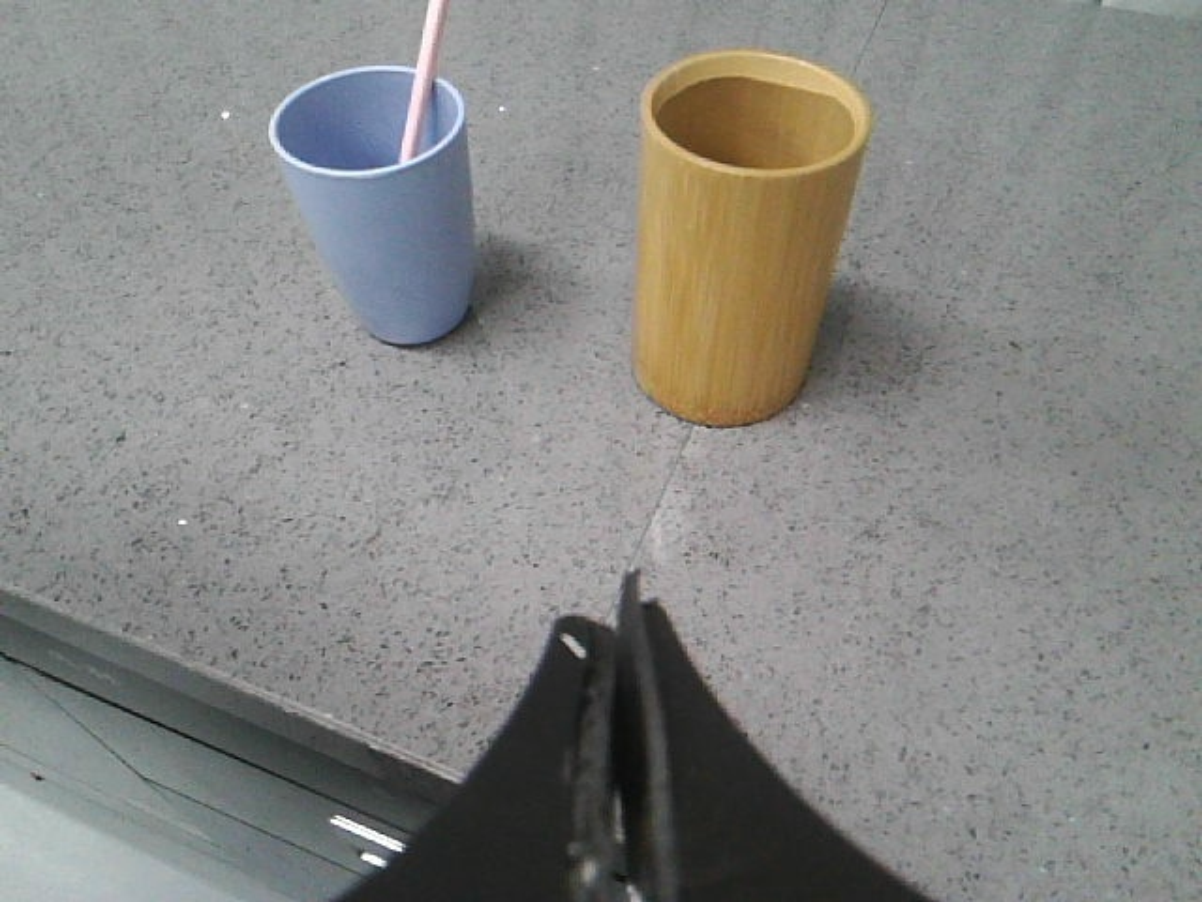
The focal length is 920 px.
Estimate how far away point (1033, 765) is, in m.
0.311
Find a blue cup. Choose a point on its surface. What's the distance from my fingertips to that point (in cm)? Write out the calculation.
Where the fingertips would meet: pixel (618, 683), depth: about 11.7 cm
Blue cup: pixel (389, 224), depth: about 37.1 cm
Ahead = object depth - fingertip depth = 37.1 - 11.7 = 25.4 cm
Right of the fingertips: about -8.5 cm
Down from the fingertips: about -11.4 cm
Total distance = sqrt(ahead^2 + right^2 + down^2) = sqrt(25.4^2 + (-8.5)^2 + (-11.4)^2) = 29.1 cm
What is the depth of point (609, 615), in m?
0.349
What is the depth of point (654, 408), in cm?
41.4
